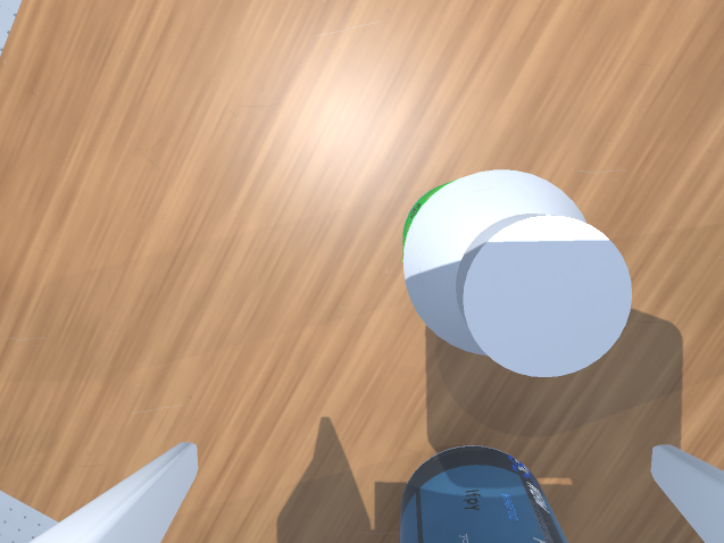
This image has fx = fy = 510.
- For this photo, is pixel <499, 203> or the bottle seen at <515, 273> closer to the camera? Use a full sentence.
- In this photo, of pixel <499, 203> and the bottle seen at <515, 273>, the one closer to the camera is the bottle seen at <515, 273>.
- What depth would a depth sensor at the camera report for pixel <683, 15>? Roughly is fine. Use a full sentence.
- Measured from the camera, pixel <683, 15> is 22 cm away.
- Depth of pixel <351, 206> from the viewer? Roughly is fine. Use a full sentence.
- The depth of pixel <351, 206> is 25 cm.
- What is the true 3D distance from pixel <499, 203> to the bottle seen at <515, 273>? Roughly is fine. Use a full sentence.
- Between pixel <499, 203> and the bottle seen at <515, 273>, the distance is 3 cm.
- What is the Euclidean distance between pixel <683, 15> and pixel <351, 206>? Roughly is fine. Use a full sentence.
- The estimated distance from pixel <351, 206> to pixel <683, 15> is 17 cm.
